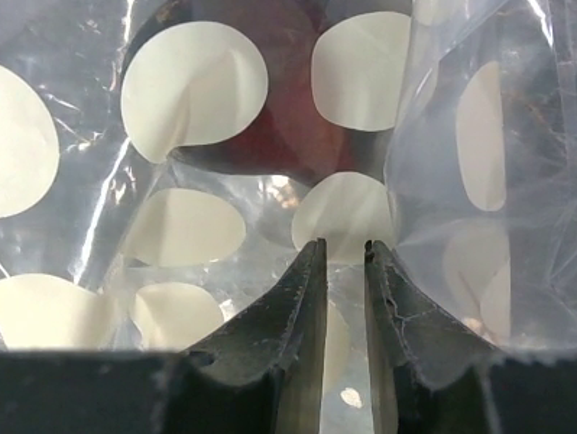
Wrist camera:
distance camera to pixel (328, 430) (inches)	7.2
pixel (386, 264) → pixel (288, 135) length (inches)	1.8
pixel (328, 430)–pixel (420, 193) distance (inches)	3.3
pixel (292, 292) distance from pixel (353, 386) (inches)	3.3
